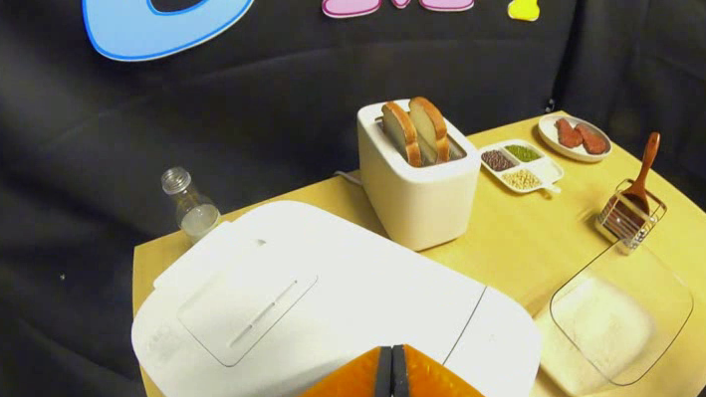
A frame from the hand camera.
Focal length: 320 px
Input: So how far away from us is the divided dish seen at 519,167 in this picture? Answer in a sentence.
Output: The depth is 562mm.
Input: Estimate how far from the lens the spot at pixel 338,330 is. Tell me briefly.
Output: About 181mm.
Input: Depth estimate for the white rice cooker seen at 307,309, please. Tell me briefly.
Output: 195mm, roughly.
